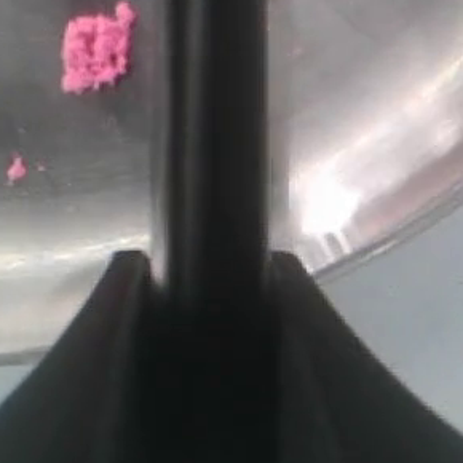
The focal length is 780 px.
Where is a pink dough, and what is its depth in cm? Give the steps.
Position in the image: (96, 40)
Edges: (62, 41), (129, 51)
Apparent size = √((129 - 62)² + (51 - 41)²) = 68 px
Real size ≈ 1.2 cm
Depth = focal length × real size / apparent size = 780 × 1.2 / 68 = 13.8 cm
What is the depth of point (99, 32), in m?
0.146
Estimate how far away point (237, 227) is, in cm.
10.8
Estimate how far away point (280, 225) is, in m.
0.156
